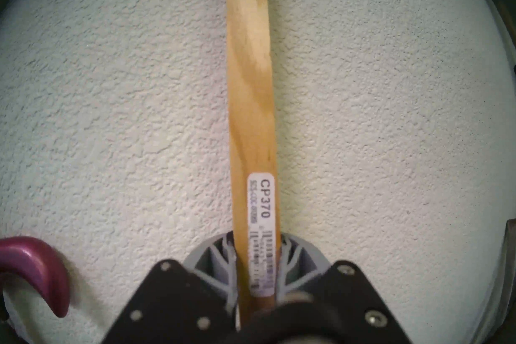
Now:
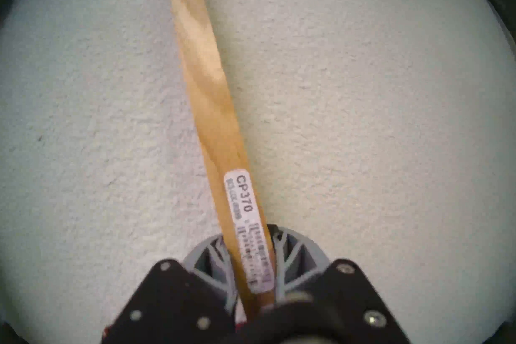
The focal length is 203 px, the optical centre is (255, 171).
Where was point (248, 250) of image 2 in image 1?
moved
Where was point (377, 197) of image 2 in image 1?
[188, 109]
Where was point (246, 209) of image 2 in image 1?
moved
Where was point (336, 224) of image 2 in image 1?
[124, 138]
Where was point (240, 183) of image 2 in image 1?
moved
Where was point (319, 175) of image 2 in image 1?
[110, 78]
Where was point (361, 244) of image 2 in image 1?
[159, 167]
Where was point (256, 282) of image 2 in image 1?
moved
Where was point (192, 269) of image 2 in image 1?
on the gripper
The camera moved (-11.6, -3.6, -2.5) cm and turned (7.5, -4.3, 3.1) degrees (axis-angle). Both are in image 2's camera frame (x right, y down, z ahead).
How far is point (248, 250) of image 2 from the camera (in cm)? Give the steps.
In image 1: it moved, so can't triangulate
Estimated depth ≈ 7.8 cm
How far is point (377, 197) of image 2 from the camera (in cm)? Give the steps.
In image 1: (188, 109)
Lens distortion: too large to triangulate
Estimated depth ≈ 13.9 cm
